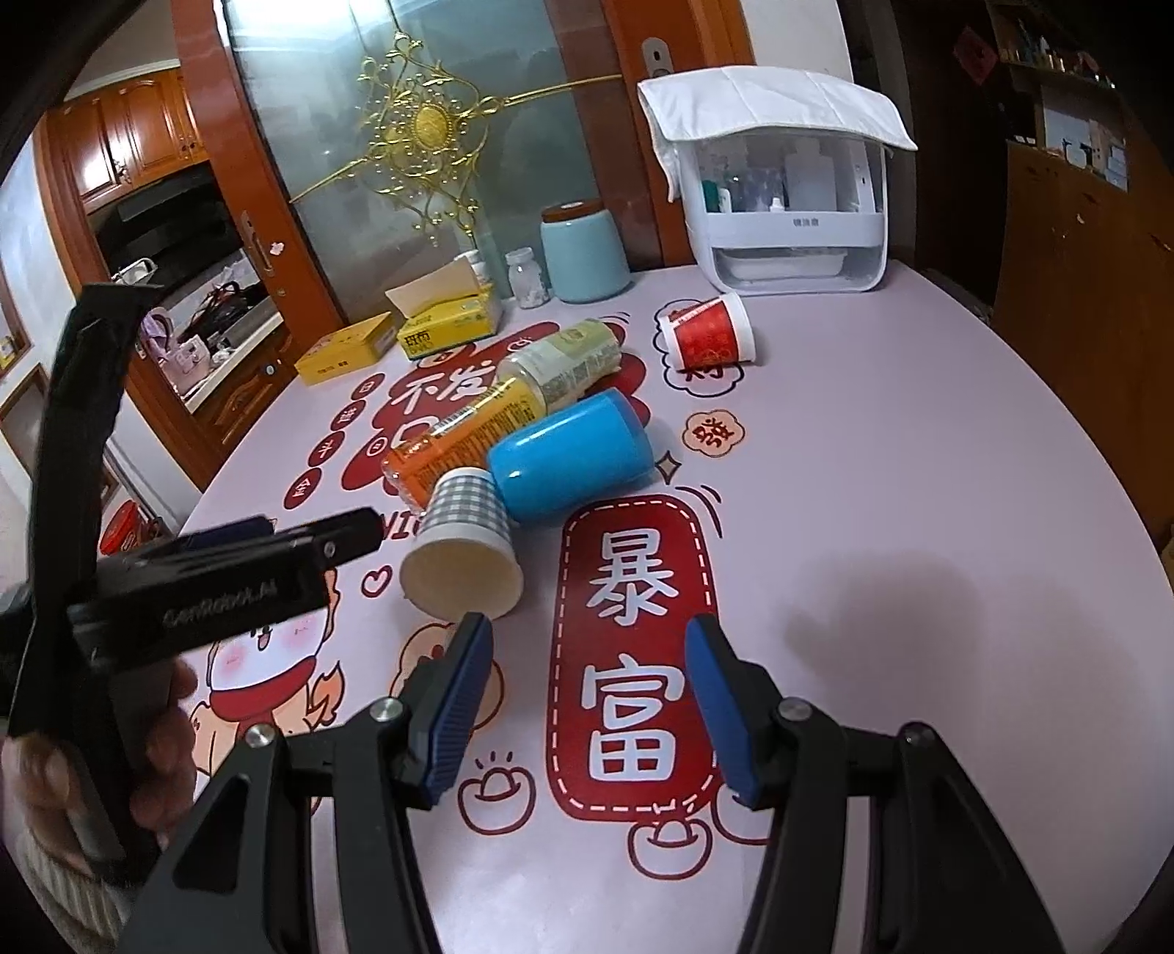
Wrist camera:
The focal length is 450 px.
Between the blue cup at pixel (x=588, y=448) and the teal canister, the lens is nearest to the blue cup.
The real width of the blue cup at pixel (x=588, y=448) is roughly 6 cm.
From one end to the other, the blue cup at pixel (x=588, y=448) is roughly 10 cm.
